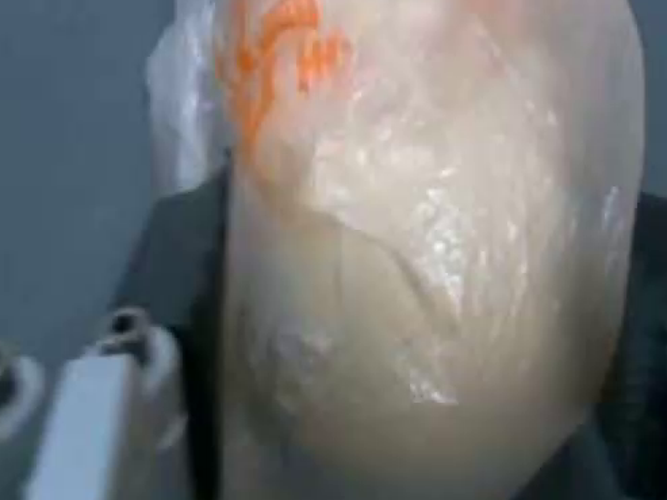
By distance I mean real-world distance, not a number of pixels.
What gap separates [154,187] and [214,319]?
0.150ft

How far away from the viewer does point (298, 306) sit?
8.8 cm

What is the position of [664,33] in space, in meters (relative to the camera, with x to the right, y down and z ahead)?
(0.079, -0.039, 0.153)

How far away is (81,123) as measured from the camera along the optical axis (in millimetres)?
142

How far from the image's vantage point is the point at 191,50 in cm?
12.5

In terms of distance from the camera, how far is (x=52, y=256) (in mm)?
126

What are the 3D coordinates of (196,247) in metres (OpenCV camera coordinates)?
(-0.020, 0.000, 0.096)

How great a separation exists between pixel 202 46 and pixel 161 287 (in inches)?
1.86

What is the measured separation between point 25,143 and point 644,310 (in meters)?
0.121

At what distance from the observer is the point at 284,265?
0.089 metres

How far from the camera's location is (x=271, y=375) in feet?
0.300

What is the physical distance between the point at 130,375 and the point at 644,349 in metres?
0.068

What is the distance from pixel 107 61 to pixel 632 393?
12.0 centimetres

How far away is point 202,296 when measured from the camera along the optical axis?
0.090m

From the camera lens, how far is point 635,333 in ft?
0.304

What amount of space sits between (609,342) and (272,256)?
5.2 centimetres

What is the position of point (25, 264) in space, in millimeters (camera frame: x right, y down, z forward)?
(-58, 2, 126)

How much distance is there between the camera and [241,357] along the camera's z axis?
0.312 feet
